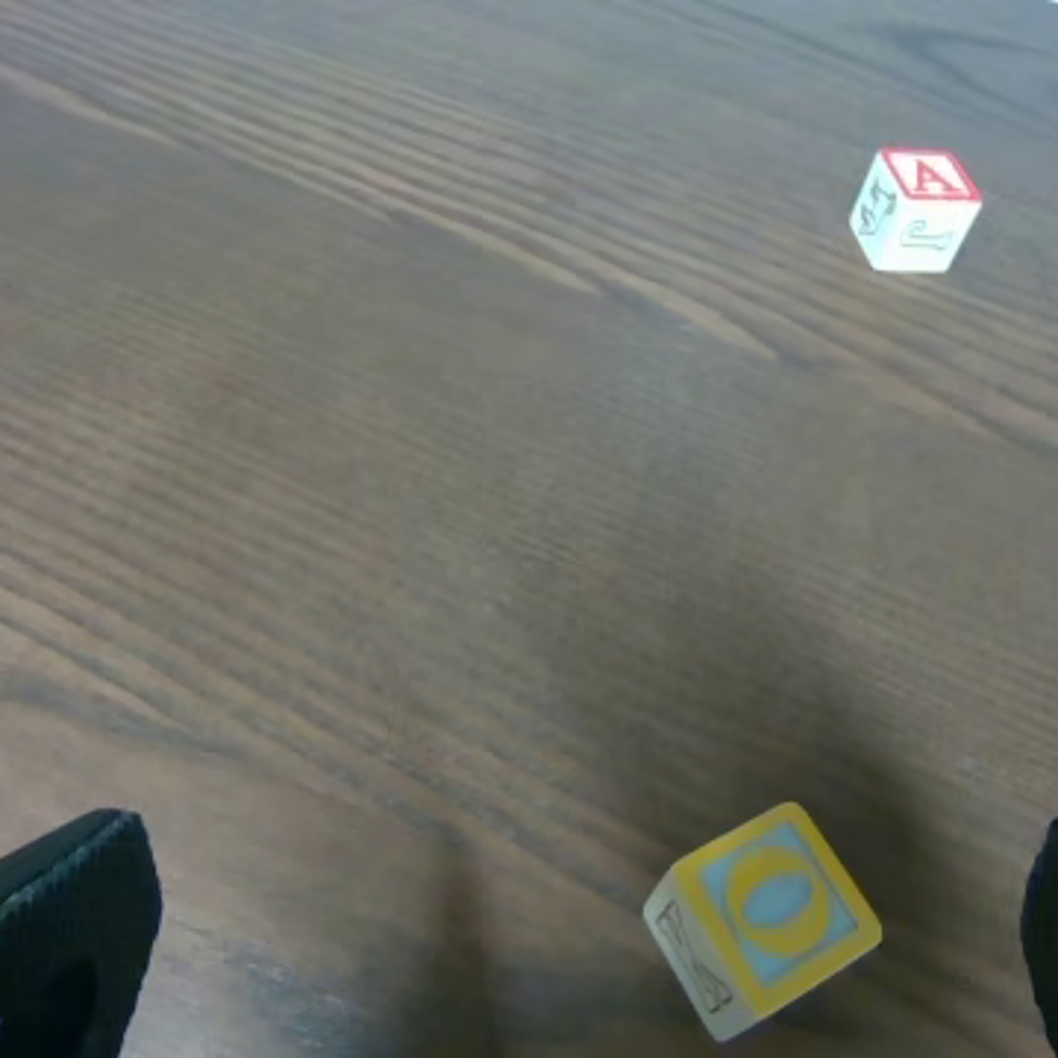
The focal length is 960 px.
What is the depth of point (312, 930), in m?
0.188
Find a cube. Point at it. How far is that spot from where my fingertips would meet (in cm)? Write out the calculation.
Where the fingertips would meet: at (573, 868), depth ≈ 9.5 cm
Cube: at (762, 921), depth ≈ 17.0 cm
Forward = object depth - fingertip depth = 17.0 - 9.5 = 7.5 cm
Right of the fingertips ≈ 3.3 cm
Down from the fingertips ≈ 3.6 cm
Total distance = √(forward² + right² + down²) = √(7.5² + 3.3² + 3.6²) = 8.9 cm
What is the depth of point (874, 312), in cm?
32.5
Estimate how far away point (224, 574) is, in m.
0.232
